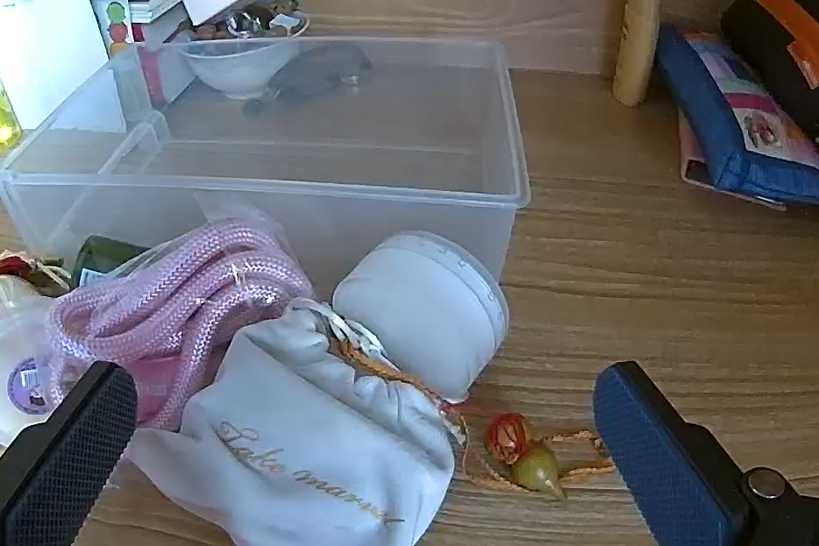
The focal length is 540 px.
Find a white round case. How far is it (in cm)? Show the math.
Pixel: (424, 308)
Endpoints: (369, 252), (491, 360)
Apparent span = √((491 - 369)² + (360 - 252)²) = 163 px
True span ≈ 6.1 cm
Distance = focal length · true span / apparent span = 540 · 6.1 / 163 = 20.2 cm
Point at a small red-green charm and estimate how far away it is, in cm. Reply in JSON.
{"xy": [531, 462], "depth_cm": 17.8}
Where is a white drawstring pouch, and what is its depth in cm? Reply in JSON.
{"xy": [310, 484], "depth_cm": 15.6}
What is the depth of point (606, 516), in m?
0.167
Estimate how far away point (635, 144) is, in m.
0.353
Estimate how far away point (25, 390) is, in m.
0.171
